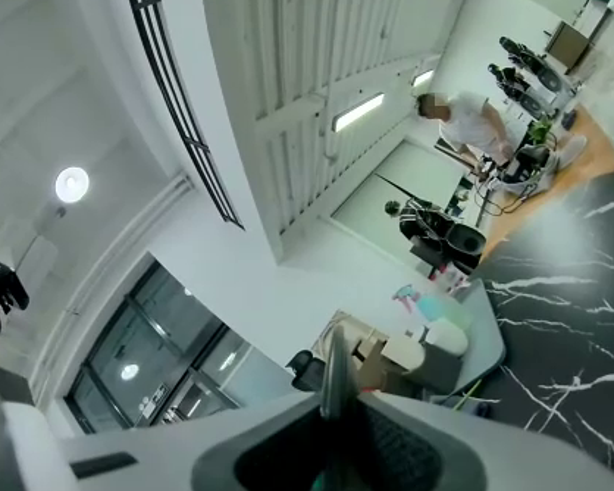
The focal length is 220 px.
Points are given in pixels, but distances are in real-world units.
**Question:** how far away is the point at [138, 332] from the point at [206, 344]
Answer in a sentence.
**Answer:** I get 1.38 m.

**Question:** Depth to the point at [212, 335], please. Answer in a sentence.
**Answer:** It's roughly 3.16 m from the lens.

**Question:** What is the depth value of the point at [531, 269]? Answer in a sentence.
**Answer:** It's roughly 0.32 m from the lens.

**Question:** What's the camera's distance to the point at [146, 394]? Tell me briefly.
**Answer:** Depth: 2.73 m.

**Question:** Between the point at [206, 344] and the point at [246, 210], what's closest to the camera? Answer in a sentence.
**Answer:** The point at [246, 210] is the nearer one.

**Question:** From this vantage point, how far off is the point at [138, 332]? Tell me briefly.
**Answer:** Somewhere near 3.25 m.

